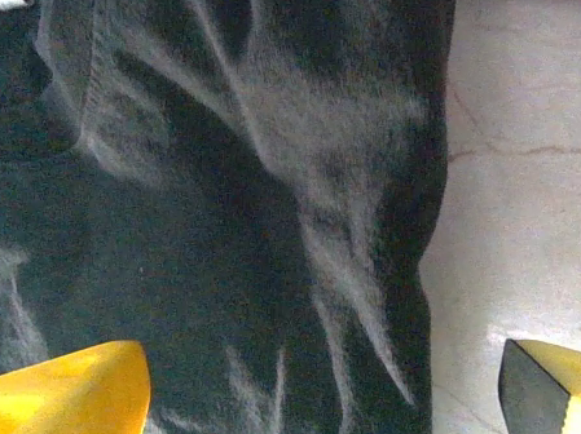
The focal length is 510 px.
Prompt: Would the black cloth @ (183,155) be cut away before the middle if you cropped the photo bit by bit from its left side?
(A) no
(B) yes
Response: B

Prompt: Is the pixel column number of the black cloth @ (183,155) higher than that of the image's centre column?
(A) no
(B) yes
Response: A

